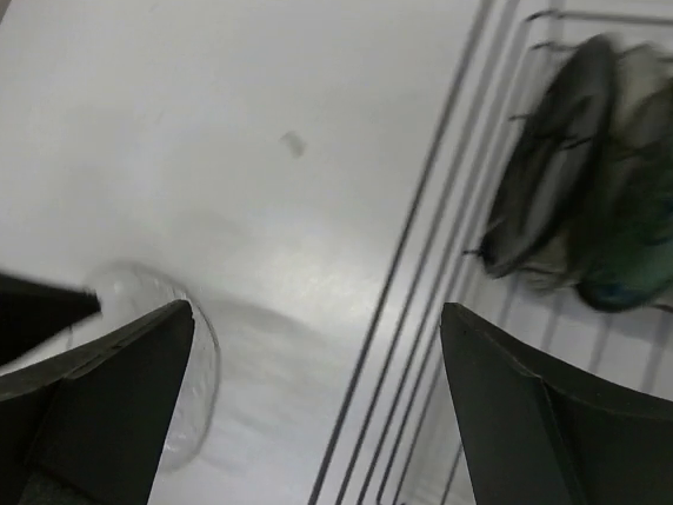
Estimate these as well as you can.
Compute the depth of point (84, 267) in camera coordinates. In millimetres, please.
495mm.
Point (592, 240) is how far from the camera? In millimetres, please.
231mm.
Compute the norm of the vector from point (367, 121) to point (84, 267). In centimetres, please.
34.0cm.
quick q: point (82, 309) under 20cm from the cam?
No.
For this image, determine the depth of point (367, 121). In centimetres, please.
41.0cm.
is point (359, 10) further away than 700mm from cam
No.
